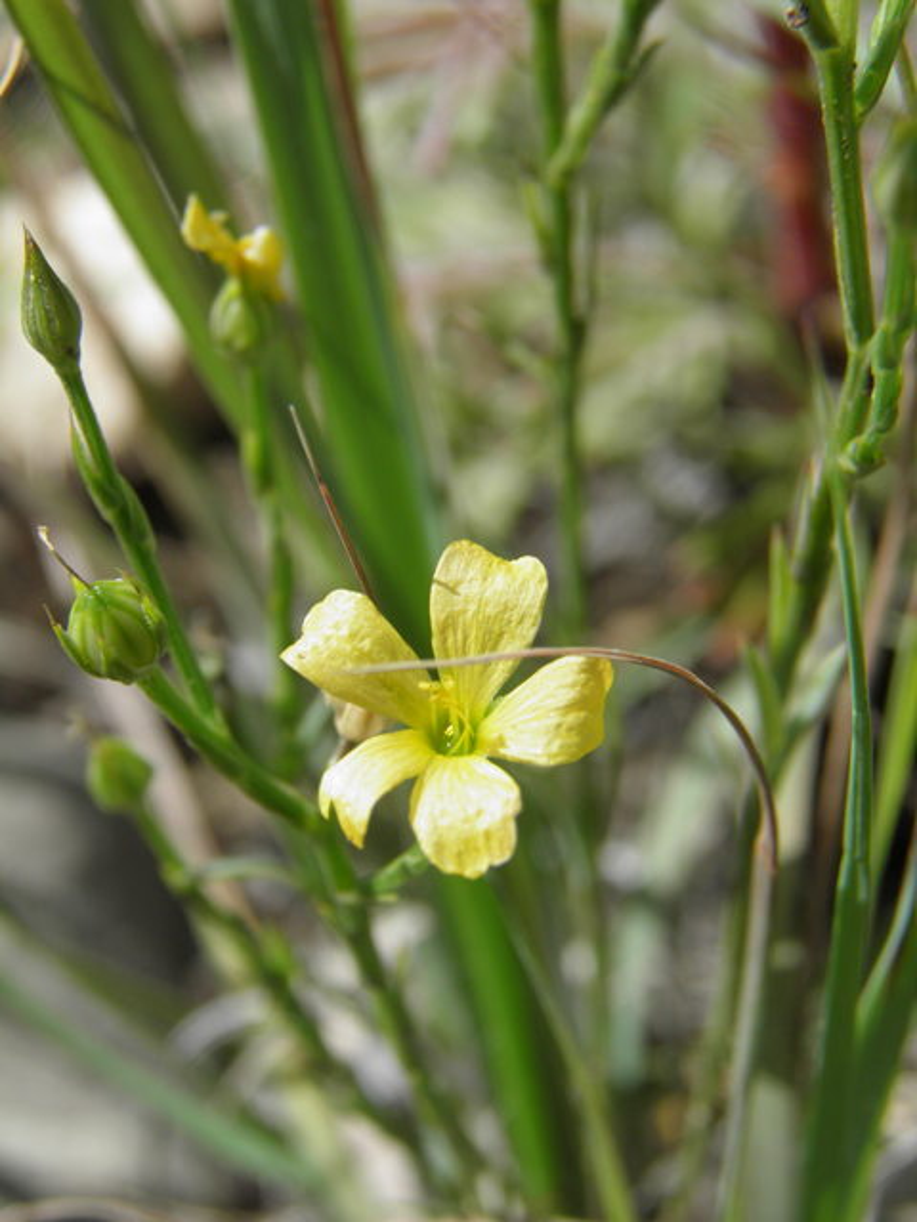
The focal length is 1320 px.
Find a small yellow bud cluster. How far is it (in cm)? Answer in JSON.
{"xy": [243, 281], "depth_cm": 8.7}
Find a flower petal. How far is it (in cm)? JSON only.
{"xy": [484, 615], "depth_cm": 7.4}
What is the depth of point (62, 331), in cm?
7.1
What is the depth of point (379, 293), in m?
0.115
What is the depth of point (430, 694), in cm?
7.8
